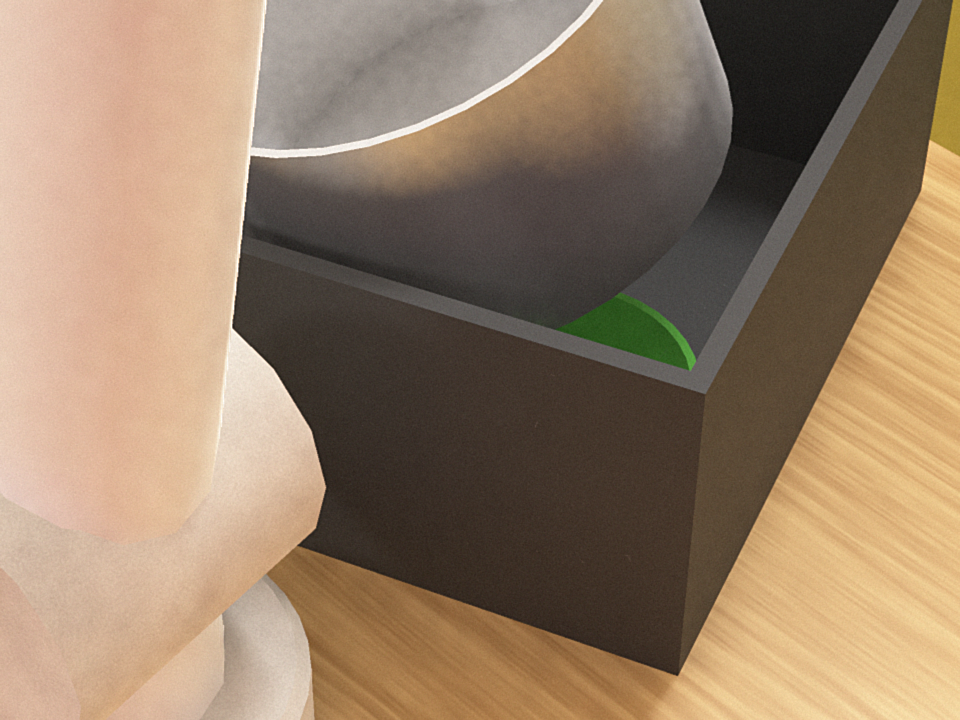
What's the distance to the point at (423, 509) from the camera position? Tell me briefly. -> Around 74.6 centimeters.
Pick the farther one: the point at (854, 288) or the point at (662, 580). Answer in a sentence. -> The point at (854, 288) is further away.
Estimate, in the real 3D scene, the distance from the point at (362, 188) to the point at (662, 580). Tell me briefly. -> Roughly 14.6 centimeters in a straight line.
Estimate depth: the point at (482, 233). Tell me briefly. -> Maybe 71.4 centimeters.
